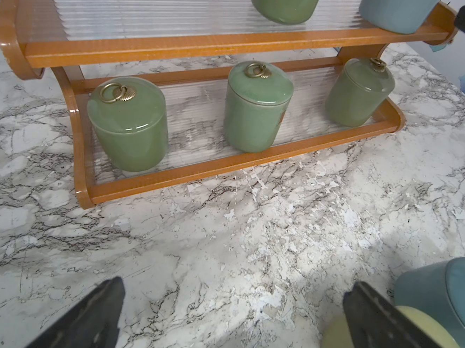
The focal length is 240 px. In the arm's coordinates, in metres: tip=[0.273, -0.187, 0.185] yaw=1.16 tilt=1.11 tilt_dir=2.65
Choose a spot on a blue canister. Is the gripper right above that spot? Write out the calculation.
Blue canister: pixel (457, 289)
Spot straight below the gripper: (202, 321)
Offset right in the picture ≈ 0.223 m
Offset up in the picture ≈ 0.020 m
Picture right, in the arm's axes = (cos(yaw), sin(yaw)) = (cos(1.16), sin(1.16)) = (0.399, 0.917)
Picture up, in the arm's axes = (-sin(yaw), cos(yaw)) = (-0.917, 0.399)
Move = offset right · picture right + offset up · picture up = 0.223 · (0.399, 0.917) + 0.020 · (-0.917, 0.399) = (0.071, 0.212) m
Target = tip + move = (0.273, -0.187) + (0.071, 0.212) = (0.344, 0.025) m
Distance to move = √(0.071² + 0.212²) = 0.224 m
Lined up (within 0.02 m)? 0.224 ≥ 0.02, so no
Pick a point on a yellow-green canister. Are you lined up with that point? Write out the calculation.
Yellow-green canister: pixel (366, 82)
Spot straight below the gripper: (202, 321)
Offset right in the picture ≈ 0.202 m
Offset up in the picture ≈ 0.258 m
Picture right, in the arm's axes = (cos(yaw), sin(yaw)) = (cos(1.16), sin(1.16)) = (0.399, 0.917)
Picture up, in the arm's axes = (-sin(yaw), cos(yaw)) = (-0.917, 0.399)
Move = offset right · picture right + offset up · picture up = 0.202 · (0.399, 0.917) + 0.258 · (-0.917, 0.399) = (-0.156, 0.288) m
Target = tip + move = (0.273, -0.187) + (-0.156, 0.288) = (0.117, 0.101) m
Distance to move = √((-0.156)² + 0.288²) = 0.328 m
Lined up (within 0.02 m)? 0.328 ≥ 0.02, so no
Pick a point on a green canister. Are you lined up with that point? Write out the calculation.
Green canister: pixel (260, 87)
Spot straight below the gripper: (202, 321)
Offset right in the picture ≈ 0.043 m
Offset up in the picture ≈ 0.200 m
Picture right, in the arm's axes = (cos(yaw), sin(yaw)) = (cos(1.16), sin(1.16)) = (0.399, 0.917)
Picture up, in the arm's axes = (-sin(yaw), cos(yaw)) = (-0.917, 0.399)
Move = offset right · picture right + offset up · picture up = 0.043 · (0.399, 0.917) + 0.200 · (-0.917, 0.399) = (-0.166, 0.119) m
Target = tip + move = (0.273, -0.187) + (-0.166, 0.119) = (0.107, -0.068) m
Distance to move = √((-0.166)² + 0.119²) = 0.204 m
Lined up (within 0.02 m)? 0.204 ≥ 0.02, so no
